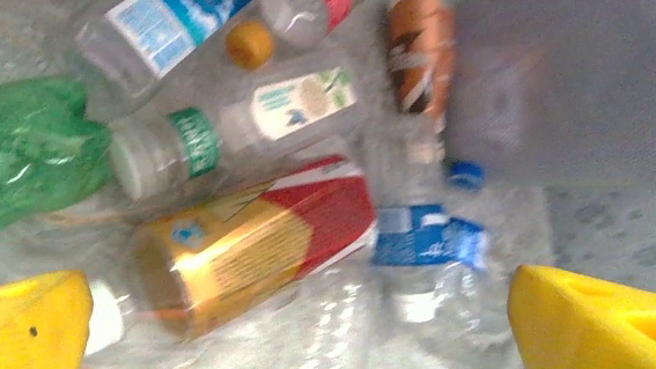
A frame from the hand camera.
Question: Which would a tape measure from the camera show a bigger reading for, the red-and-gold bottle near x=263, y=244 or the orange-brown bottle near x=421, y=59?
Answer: The orange-brown bottle

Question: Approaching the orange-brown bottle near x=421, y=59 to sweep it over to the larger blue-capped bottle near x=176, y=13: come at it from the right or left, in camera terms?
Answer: Right

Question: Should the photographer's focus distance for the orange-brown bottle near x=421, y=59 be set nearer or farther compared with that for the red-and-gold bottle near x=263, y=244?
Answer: Farther

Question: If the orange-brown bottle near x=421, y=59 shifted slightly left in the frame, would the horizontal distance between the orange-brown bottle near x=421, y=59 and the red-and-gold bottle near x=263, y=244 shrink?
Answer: Yes

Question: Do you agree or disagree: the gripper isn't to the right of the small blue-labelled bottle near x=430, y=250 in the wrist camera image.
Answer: Agree

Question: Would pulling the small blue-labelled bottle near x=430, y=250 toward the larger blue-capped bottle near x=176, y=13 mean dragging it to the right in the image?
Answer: No

